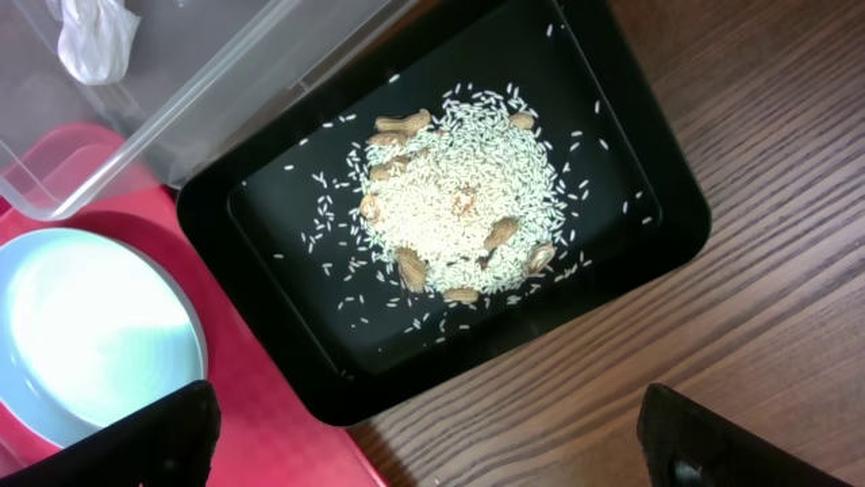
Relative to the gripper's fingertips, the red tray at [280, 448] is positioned 11.8 centimeters left, 21.9 centimeters down and 17.3 centimeters forward.
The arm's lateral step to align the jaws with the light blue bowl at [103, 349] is 25.4 centimeters left.
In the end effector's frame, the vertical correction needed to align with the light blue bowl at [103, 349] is 14.5 centimeters down.
